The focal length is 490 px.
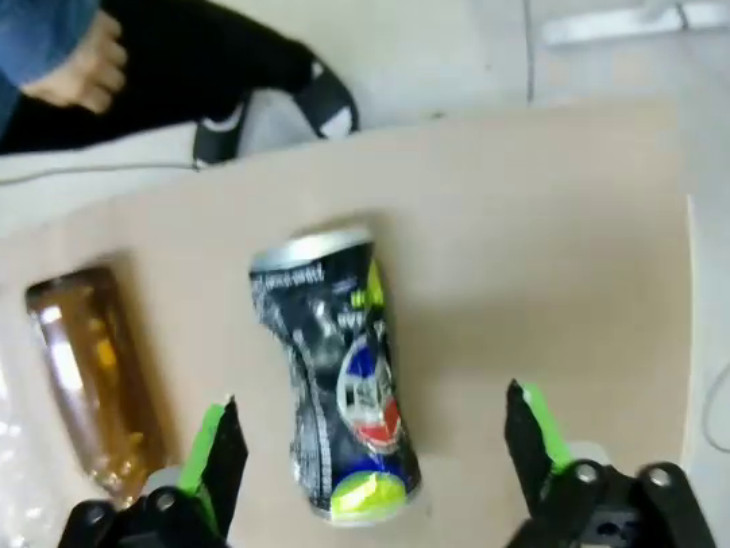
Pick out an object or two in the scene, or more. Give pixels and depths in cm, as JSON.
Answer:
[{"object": "can", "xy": [333, 388], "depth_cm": 16.5}]

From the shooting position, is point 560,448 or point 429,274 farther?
point 429,274

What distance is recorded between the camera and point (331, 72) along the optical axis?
2.991 feet

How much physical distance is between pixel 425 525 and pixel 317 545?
6.6cm

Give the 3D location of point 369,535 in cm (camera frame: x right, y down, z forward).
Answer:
(0.3, 13.1, 22.4)

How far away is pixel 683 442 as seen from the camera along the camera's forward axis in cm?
16.1

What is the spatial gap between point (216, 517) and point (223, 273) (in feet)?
0.472

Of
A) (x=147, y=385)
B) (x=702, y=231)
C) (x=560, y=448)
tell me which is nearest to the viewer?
(x=560, y=448)

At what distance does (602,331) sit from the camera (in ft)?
0.563

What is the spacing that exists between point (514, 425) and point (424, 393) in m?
0.075

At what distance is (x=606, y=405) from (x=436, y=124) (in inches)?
5.11

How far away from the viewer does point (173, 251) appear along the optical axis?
244 millimetres

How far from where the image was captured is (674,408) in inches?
6.32

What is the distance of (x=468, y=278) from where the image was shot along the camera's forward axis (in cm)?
19.0

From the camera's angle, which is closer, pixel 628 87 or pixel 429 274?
pixel 429 274

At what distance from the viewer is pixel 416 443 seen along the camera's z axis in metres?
0.209

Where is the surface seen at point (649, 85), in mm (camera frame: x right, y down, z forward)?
(546, -364, 785)

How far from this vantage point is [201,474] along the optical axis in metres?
0.106
